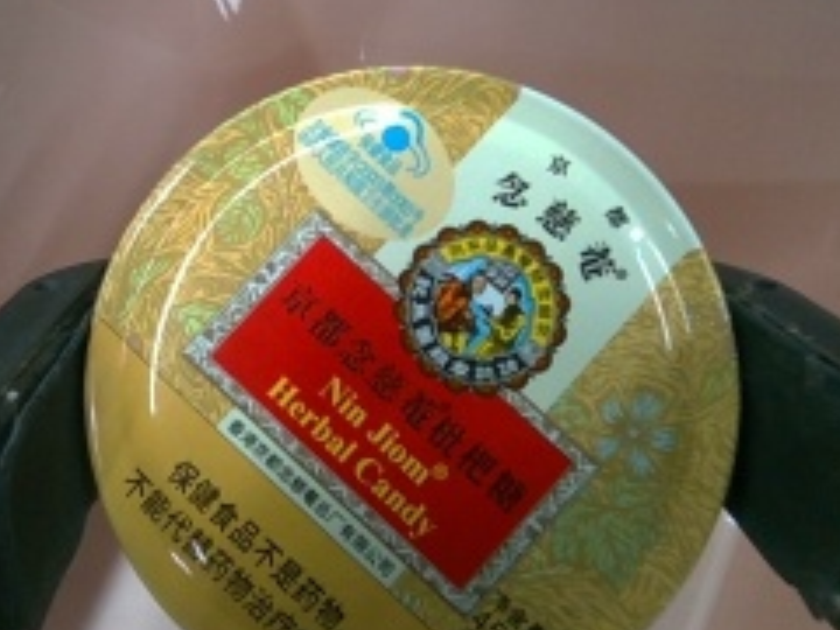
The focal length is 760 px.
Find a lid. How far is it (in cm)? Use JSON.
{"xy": [414, 369], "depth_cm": 7.6}
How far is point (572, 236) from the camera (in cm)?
7.6
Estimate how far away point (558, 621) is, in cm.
7.5
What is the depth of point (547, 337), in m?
0.075
